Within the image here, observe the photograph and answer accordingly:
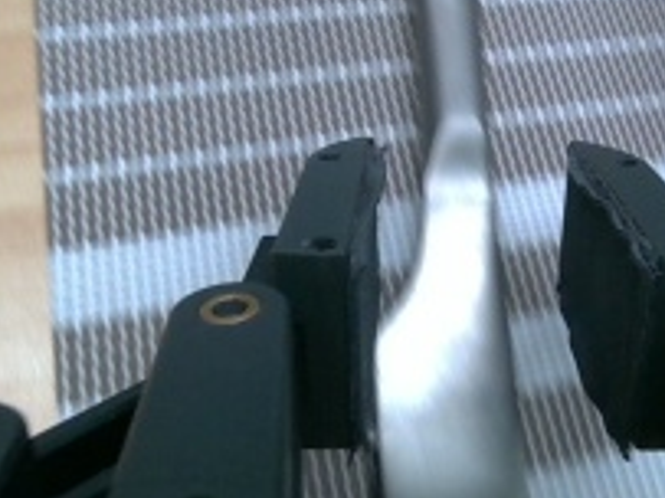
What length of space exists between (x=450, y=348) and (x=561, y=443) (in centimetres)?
2.6

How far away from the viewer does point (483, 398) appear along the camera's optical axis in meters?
0.092

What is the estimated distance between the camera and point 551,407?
4.12 inches

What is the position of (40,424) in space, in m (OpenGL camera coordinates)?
(-0.038, -0.023, -0.102)

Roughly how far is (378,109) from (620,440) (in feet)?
0.218

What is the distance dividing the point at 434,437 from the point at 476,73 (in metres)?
0.063

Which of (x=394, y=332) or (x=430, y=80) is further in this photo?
(x=430, y=80)

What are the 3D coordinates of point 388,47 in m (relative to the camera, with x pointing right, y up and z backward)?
(0.010, 0.036, -0.124)

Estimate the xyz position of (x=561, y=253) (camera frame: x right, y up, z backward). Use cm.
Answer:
(3.3, -0.1, -9.9)

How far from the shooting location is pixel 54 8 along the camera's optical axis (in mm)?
123

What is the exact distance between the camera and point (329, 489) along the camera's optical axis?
0.311ft

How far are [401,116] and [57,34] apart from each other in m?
0.058

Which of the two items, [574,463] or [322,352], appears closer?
[322,352]

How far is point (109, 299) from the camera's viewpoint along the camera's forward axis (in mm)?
108

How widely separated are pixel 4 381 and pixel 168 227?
3.0cm

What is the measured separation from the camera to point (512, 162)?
0.118 metres

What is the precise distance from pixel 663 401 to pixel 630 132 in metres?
0.062

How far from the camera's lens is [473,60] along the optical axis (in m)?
0.120

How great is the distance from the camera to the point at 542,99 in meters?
0.122

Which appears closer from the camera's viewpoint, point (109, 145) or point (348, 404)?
point (348, 404)

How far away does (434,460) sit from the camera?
0.089 metres
